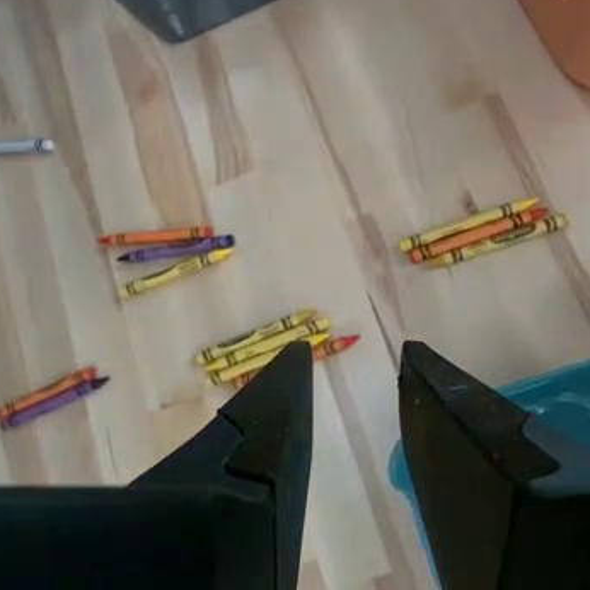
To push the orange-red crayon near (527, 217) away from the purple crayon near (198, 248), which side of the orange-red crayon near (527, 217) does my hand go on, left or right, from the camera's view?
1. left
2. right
1
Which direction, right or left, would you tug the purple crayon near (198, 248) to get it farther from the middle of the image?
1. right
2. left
2
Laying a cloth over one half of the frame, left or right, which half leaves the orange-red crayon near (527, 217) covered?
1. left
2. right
2
